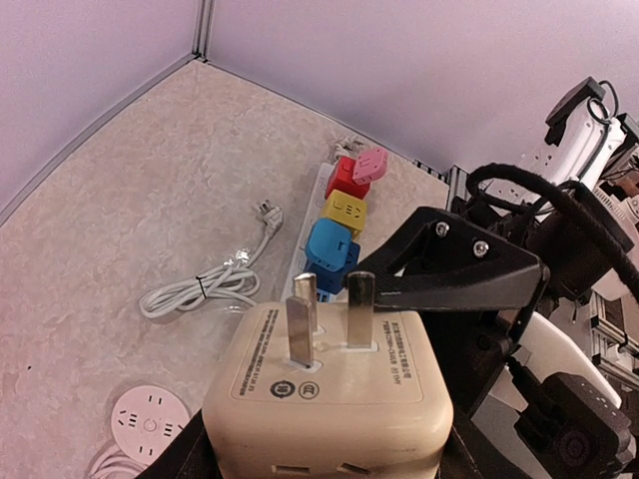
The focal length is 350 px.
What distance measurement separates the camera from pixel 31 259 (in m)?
0.416

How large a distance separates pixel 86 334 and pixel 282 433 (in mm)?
467

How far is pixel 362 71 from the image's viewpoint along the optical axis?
74.7cm

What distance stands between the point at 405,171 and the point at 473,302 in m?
0.692

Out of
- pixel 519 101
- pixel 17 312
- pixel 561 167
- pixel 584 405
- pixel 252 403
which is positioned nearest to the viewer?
pixel 252 403

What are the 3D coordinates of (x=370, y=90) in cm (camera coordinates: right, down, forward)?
(11.9, -35.4, 77.9)

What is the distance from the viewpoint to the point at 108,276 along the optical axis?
450 millimetres

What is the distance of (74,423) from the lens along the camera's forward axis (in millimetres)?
333

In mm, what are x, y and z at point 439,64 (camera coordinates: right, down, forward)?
(256, -378, 666)

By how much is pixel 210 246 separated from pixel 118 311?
0.173 m

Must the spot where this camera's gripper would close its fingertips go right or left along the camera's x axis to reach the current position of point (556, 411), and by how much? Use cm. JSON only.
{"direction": "right", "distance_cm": 9.4}

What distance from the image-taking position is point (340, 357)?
0.271 feet

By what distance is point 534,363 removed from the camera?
0.142 metres

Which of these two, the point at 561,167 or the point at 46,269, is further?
the point at 46,269

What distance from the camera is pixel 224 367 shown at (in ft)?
0.263

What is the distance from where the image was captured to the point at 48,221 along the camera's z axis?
17.97 inches

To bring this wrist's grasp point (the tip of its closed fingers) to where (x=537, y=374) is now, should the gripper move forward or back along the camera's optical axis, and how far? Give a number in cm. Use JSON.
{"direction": "forward", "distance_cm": 4.5}

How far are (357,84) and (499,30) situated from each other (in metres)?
0.353

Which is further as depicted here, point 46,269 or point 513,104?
point 513,104

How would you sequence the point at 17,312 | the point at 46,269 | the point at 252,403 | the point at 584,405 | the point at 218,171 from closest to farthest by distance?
the point at 252,403
the point at 584,405
the point at 17,312
the point at 46,269
the point at 218,171

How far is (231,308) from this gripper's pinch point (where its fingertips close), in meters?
0.418

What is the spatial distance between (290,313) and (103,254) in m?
0.500

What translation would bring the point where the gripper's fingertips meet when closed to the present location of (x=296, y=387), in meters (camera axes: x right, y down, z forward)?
(-0.007, -0.018, -0.021)

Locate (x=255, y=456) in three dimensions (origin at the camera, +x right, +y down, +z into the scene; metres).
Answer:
(-0.014, 0.047, 0.066)

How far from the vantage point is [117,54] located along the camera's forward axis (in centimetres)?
55.2

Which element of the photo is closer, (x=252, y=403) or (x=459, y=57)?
(x=252, y=403)

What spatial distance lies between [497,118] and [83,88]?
2.860ft
